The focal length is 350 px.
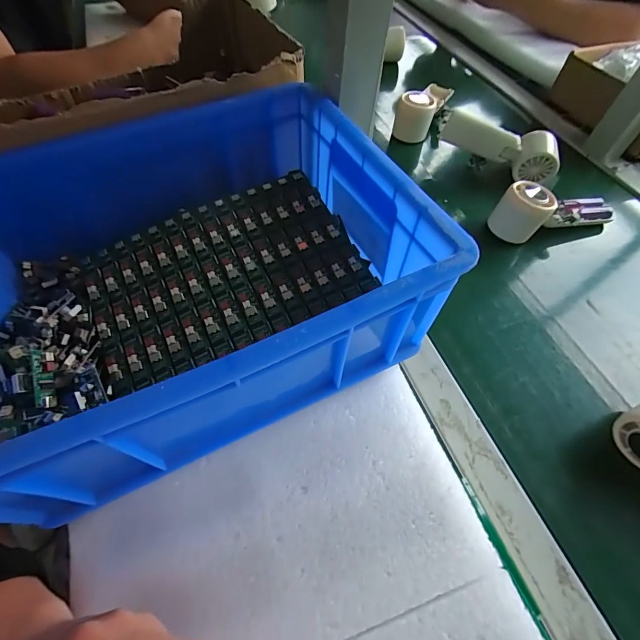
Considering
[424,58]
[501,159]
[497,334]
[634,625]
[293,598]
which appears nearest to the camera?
[293,598]

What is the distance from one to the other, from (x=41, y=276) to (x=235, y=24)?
40.3cm

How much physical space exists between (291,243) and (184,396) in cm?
17.4

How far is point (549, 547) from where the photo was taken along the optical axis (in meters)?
0.277

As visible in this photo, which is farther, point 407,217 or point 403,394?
point 403,394

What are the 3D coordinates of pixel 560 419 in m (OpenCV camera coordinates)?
(0.223, 0.092, 0.341)

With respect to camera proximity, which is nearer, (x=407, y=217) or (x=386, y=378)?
(x=407, y=217)

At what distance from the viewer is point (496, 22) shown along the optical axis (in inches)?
31.24

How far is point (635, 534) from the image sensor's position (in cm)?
29.1

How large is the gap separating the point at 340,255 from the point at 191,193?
17.4 centimetres

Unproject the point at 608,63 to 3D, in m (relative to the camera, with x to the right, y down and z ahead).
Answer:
(0.466, -0.417, 0.585)

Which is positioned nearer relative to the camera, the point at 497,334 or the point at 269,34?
the point at 497,334

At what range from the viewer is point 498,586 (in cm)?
23.5

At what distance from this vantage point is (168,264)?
29.8 centimetres

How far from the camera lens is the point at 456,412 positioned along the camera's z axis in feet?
1.083

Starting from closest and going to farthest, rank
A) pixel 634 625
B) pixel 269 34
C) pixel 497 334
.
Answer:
1. pixel 634 625
2. pixel 497 334
3. pixel 269 34

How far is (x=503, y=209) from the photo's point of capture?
43.8 cm

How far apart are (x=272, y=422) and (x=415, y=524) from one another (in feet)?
0.408

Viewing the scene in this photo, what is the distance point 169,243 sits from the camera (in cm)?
30.6

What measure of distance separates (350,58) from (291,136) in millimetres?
95

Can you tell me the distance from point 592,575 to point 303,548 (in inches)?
8.49

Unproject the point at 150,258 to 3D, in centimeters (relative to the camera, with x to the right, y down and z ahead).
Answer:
(-14.7, -5.3, 30.1)

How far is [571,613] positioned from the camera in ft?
0.844
